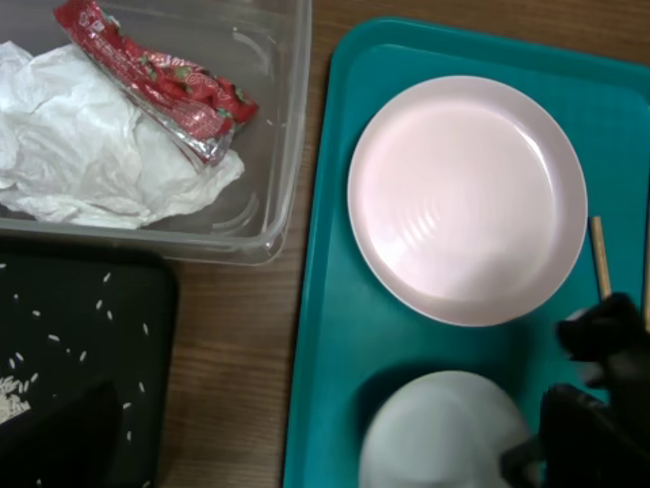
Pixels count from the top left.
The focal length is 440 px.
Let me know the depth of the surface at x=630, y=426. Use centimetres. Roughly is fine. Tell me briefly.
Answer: The surface at x=630, y=426 sits 7 cm from the camera.
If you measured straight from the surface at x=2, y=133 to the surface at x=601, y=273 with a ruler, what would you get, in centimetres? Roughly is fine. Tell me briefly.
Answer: distance from the surface at x=2, y=133 to the surface at x=601, y=273 is roughly 44 cm
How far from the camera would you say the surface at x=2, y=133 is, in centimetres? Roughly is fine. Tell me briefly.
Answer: Along the camera's viewing axis, the surface at x=2, y=133 is 28 cm out.
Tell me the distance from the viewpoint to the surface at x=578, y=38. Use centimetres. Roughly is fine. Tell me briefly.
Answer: The surface at x=578, y=38 sits 37 cm from the camera.
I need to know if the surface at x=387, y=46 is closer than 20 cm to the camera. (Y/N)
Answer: N
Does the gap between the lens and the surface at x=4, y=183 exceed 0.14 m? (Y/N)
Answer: Y
